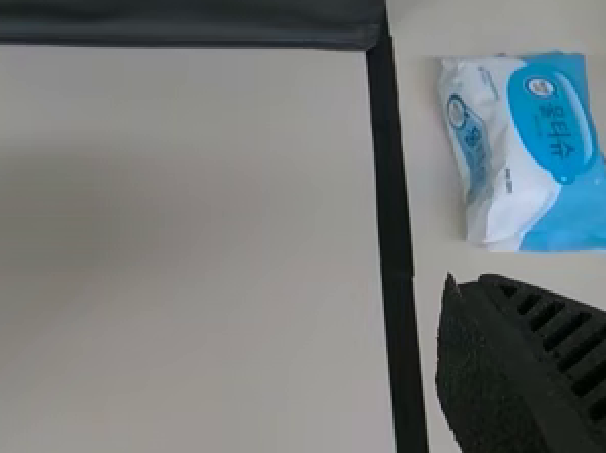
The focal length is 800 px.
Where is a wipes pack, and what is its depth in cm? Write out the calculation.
Pixel: (543, 193)
Edge pixels: (516, 57), (555, 251)
Span in the image = √((555 − 516)² + (251 − 57)²) = 198 px
Physical span ≈ 11.9 cm
Depth = focal length × physical span / span in the image = 800 × 11.9 / 198 = 48.1 cm
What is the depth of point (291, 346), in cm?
45.3
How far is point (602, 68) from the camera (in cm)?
53.9
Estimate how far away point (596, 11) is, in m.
0.56
